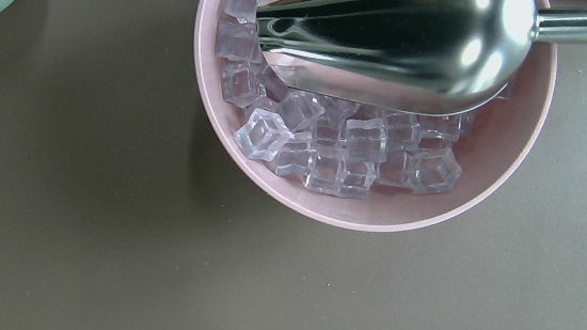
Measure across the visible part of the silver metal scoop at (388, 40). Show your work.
Actual size ≈ 16.1 cm
Endpoints: (268, 62), (570, 9)
Size in pixels = √((570 − 268)² + (62 − 9)²) = 307 px
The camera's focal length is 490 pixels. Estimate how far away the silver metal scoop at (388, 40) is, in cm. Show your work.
Distance = focal length × actual size / size in pixels = 490 × 16.1 / 307 = 25.7 cm
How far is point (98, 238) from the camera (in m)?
0.344
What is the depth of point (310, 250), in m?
0.351
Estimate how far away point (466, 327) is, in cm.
35.4
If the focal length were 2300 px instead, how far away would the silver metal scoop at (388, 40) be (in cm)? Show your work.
Distance = focal length × actual size / size in pixels = 2300 × 16.1 / 307 = 120.6 cm
